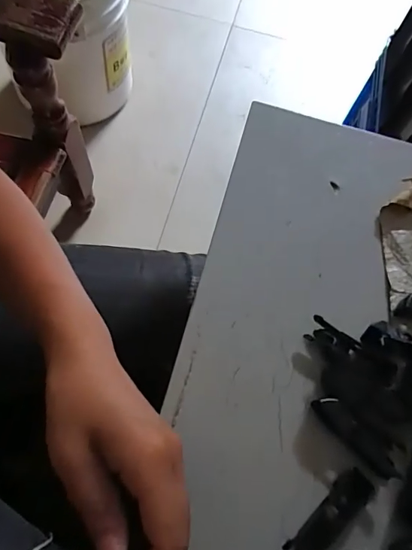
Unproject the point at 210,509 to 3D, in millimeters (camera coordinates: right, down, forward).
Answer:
(2, 149, 291)

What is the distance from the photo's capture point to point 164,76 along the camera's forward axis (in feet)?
3.95

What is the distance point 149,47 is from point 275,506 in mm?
1187

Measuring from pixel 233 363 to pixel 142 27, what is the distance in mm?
1123

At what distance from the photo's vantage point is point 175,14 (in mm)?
1133

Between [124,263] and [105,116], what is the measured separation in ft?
2.34

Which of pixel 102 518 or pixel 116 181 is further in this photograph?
pixel 116 181

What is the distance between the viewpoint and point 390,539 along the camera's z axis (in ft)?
0.97

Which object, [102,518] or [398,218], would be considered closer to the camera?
[102,518]

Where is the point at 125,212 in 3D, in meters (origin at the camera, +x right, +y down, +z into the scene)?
(-0.196, -0.153, 1.029)

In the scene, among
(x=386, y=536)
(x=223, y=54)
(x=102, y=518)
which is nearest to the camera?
(x=102, y=518)

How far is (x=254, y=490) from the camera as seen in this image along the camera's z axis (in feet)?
0.97

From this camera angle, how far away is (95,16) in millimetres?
764

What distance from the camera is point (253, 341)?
331 mm

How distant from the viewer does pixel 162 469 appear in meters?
0.22

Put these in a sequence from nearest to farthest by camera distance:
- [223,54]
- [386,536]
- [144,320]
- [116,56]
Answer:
1. [386,536]
2. [144,320]
3. [116,56]
4. [223,54]

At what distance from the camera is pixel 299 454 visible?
30.6cm

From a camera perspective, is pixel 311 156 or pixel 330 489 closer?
pixel 330 489

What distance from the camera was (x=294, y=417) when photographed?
0.31 metres

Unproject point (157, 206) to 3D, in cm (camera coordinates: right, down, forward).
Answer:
(-11.8, -16.8, 103.2)

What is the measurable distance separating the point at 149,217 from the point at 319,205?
703mm

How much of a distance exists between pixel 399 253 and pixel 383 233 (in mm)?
22

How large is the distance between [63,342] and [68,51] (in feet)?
2.49
